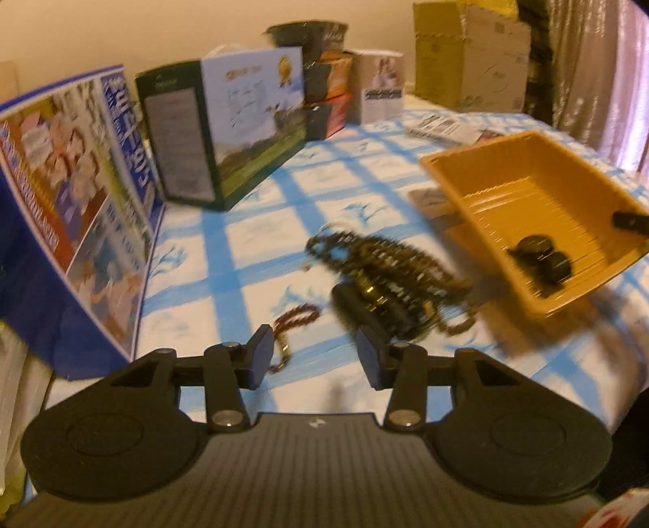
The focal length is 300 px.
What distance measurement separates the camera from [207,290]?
0.270m

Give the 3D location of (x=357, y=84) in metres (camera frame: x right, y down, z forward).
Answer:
(0.094, -0.391, 0.602)

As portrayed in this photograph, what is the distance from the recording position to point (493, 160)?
0.346 m

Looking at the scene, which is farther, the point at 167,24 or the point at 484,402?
the point at 167,24

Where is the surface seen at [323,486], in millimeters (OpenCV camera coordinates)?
(1, 40, 41)

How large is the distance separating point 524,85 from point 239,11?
3.676 feet

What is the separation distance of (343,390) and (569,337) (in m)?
0.211

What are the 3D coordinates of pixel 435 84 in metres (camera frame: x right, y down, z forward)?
(0.416, -0.605, 0.879)

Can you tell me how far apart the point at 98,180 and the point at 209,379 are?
0.738 feet

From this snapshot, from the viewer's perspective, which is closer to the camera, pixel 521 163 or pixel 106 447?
pixel 106 447

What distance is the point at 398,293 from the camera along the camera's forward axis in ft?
0.784

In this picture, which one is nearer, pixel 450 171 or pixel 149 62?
pixel 450 171

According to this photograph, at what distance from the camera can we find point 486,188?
365 mm

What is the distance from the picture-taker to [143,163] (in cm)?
32.7

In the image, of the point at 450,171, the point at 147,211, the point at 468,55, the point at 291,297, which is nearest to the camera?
the point at 291,297

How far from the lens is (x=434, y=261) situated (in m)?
0.275

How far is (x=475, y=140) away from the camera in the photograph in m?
0.535

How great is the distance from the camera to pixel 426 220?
0.342 m

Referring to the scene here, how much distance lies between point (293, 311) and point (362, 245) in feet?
0.293

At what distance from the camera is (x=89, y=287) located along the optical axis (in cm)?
16.9

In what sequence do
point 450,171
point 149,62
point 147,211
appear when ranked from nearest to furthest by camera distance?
point 147,211
point 450,171
point 149,62

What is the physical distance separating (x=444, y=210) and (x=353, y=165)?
17.5 centimetres

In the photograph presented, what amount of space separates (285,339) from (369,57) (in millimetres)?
627
